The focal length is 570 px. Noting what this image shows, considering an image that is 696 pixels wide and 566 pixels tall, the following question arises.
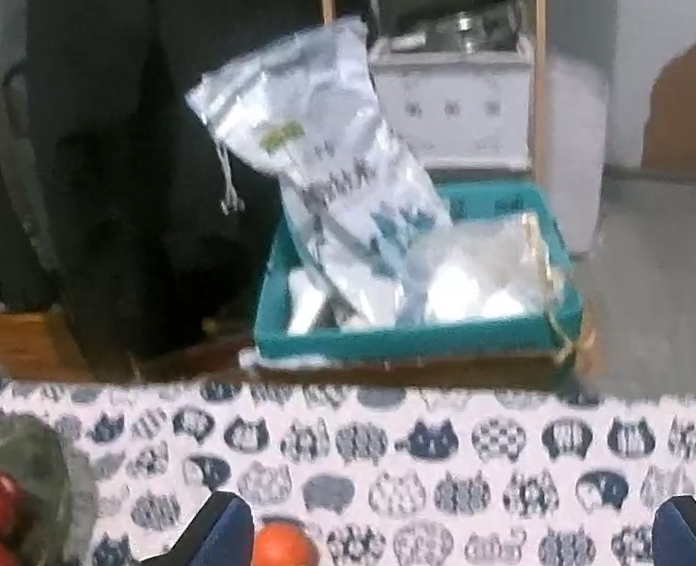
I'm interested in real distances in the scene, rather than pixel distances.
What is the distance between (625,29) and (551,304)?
118.4 centimetres

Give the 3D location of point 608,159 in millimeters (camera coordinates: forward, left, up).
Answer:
(1551, -760, 390)

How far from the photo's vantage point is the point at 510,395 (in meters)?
0.432

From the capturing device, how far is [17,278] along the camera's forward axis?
30.14 inches

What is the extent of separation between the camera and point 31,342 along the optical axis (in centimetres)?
99.0

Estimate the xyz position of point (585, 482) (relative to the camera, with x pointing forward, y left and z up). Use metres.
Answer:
(0.372, -0.172, -0.146)

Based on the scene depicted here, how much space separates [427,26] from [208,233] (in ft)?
1.476

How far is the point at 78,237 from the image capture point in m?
0.667

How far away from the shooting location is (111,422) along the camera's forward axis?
0.497m

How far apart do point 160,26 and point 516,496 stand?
2.041 feet

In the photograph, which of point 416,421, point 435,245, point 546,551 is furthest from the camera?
point 435,245

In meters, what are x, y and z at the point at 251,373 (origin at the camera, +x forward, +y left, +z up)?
(0.633, 0.110, -0.100)

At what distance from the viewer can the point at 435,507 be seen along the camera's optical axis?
387 millimetres

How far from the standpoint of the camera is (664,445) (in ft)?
1.222

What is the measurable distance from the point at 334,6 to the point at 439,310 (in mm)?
465

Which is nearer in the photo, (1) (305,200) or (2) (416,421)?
(2) (416,421)

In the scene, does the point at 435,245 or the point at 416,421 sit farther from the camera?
the point at 435,245

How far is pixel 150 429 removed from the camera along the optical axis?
470 millimetres

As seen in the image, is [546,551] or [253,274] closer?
[546,551]

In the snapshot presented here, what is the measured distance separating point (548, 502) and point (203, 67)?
58.6 cm

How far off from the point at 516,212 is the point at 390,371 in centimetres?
31.5

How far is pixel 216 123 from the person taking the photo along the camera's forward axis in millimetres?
577

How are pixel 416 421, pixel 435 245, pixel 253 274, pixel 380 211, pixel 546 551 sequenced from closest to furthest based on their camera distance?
pixel 546 551
pixel 416 421
pixel 435 245
pixel 380 211
pixel 253 274
